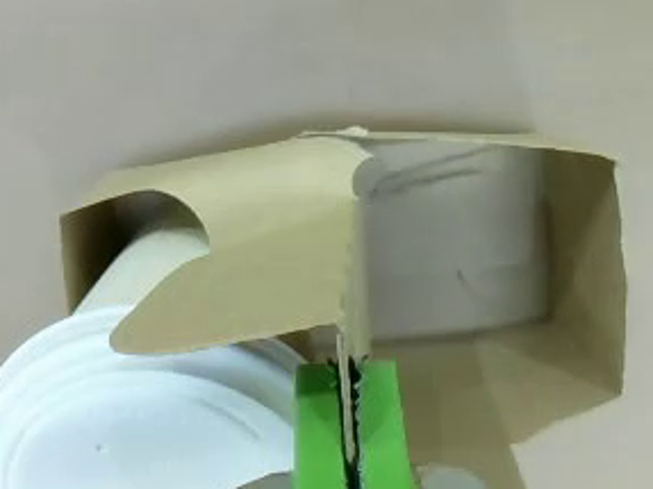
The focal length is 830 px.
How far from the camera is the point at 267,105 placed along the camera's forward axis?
0.323 metres

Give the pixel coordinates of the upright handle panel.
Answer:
(340, 262)

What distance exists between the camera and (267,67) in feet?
1.048

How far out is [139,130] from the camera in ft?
1.052

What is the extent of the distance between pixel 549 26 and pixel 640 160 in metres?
0.071

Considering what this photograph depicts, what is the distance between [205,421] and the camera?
0.182 metres

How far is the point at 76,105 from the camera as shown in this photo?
0.316 metres

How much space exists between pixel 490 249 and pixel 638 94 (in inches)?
3.66

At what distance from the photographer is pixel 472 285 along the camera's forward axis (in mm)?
347

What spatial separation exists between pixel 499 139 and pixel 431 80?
37 mm

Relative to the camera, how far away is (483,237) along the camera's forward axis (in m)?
0.343

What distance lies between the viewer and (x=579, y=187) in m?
0.322

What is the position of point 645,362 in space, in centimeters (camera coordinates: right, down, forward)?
(14.8, 5.5, 36.3)

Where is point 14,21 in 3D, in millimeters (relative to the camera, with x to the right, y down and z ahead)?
(-125, -89, 306)

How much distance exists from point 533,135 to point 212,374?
7.97 inches
